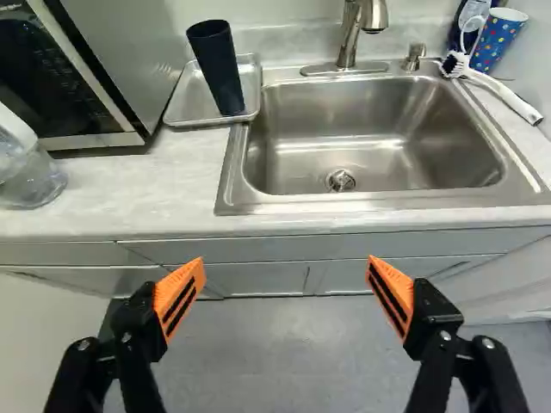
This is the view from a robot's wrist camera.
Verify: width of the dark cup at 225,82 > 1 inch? Yep
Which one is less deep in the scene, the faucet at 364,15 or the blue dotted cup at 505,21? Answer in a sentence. Comparing the faucet at 364,15 and the blue dotted cup at 505,21, the smaller distance from the camera belongs to the faucet.
